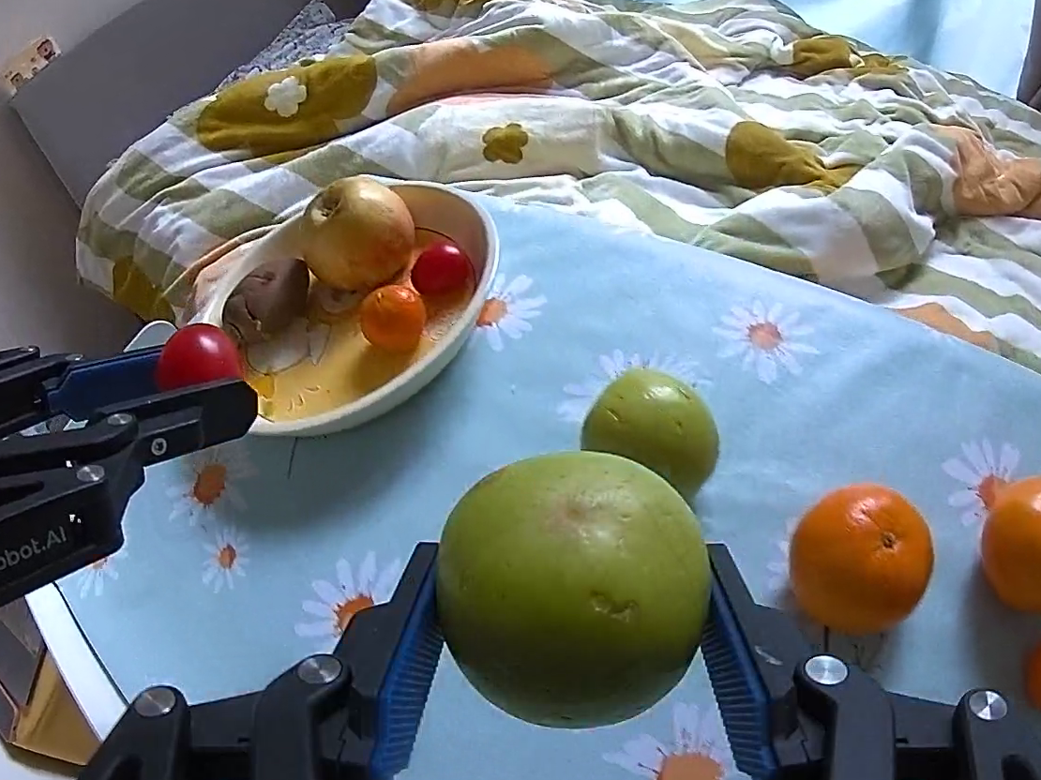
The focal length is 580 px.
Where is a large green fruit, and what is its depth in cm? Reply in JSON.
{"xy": [573, 576], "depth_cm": 8.5}
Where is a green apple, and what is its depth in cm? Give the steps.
Position in the image: (651, 419)
Edge pixels: (598, 398), (717, 455)
Apparent span = √((717 - 598)² + (455 - 398)²) = 132 px
Actual span ≈ 5.1 cm
Depth = focal length · actual span / apparent span = 580 · 5.1 / 132 = 22.4 cm
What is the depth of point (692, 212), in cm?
63.3
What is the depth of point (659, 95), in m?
0.76
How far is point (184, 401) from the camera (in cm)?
13.4
